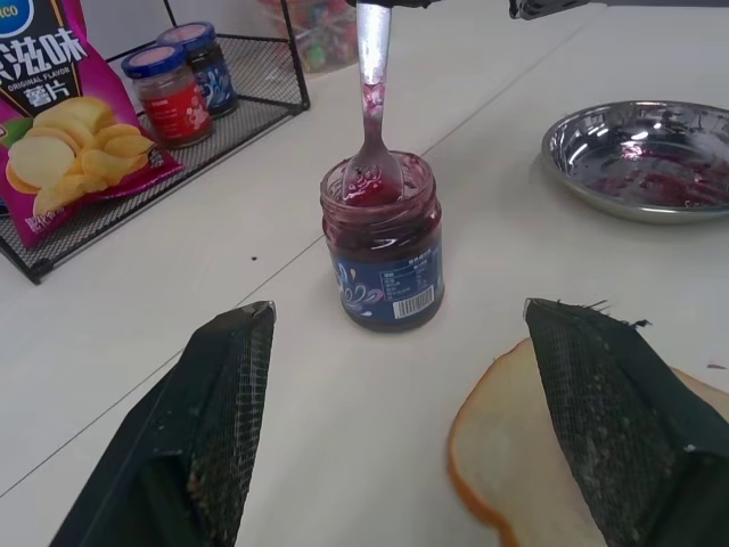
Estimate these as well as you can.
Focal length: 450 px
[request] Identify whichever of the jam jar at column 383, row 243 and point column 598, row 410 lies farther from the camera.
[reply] jam jar at column 383, row 243
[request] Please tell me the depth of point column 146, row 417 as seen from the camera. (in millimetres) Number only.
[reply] 62
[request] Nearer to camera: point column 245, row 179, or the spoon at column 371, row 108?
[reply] spoon at column 371, row 108
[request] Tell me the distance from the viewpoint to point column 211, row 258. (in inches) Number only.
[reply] 12.1
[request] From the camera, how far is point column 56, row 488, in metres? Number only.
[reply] 0.201
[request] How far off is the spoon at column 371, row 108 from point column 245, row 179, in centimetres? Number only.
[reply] 21.4
